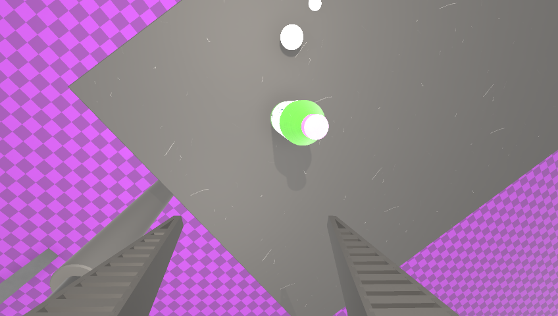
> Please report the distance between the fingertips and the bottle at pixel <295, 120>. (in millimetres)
176 mm
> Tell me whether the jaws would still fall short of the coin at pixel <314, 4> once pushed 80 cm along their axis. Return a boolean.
false
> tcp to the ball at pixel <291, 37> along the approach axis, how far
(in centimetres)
32.0 cm
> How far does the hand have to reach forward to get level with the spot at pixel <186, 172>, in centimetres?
27.2 cm
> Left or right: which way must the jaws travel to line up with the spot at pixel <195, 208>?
left
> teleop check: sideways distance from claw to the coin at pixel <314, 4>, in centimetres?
right 8.8 cm
